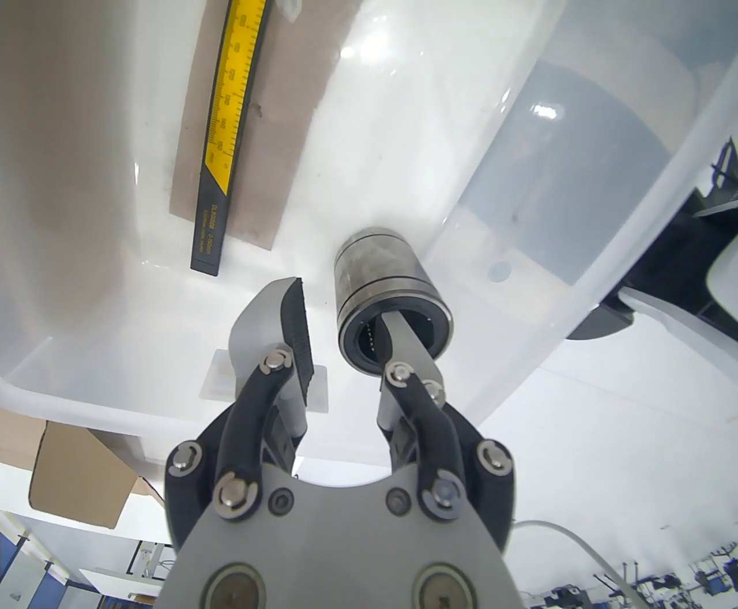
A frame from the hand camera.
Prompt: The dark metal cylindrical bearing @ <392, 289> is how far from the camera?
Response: 11.5 centimeters

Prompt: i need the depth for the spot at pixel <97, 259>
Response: 13.3 centimeters

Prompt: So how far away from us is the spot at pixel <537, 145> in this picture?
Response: 11.8 centimeters

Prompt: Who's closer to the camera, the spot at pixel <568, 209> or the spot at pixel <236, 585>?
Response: The spot at pixel <236, 585>

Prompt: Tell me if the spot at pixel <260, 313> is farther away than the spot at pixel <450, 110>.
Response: No

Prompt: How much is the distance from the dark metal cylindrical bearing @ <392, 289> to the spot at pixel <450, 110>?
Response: 9.8 centimeters

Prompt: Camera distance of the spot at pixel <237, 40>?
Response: 10.6 centimeters

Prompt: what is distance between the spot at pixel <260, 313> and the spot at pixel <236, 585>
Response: 8.0 centimeters

